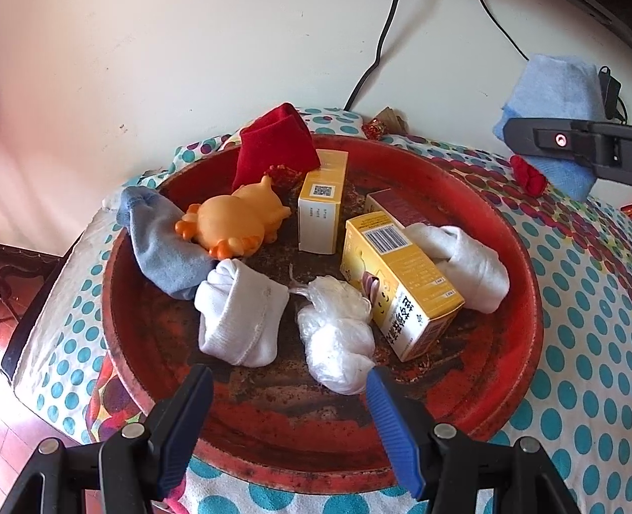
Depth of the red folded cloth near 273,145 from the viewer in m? 0.22 metres.
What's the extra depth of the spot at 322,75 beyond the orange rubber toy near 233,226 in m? 0.21 metres.
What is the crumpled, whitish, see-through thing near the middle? A bundled plastic bag
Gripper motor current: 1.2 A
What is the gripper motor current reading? 1.2 A
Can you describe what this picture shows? A gripper is positioned over a worn round red tray holding socks, small boxes, an orange toy, a red cloth and a plastic bundle, on a table with a patterned cloth against a pale wall.
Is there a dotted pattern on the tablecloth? Yes, it has dots.
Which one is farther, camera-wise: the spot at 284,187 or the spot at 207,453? The spot at 284,187.
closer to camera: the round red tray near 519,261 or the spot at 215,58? The round red tray near 519,261.
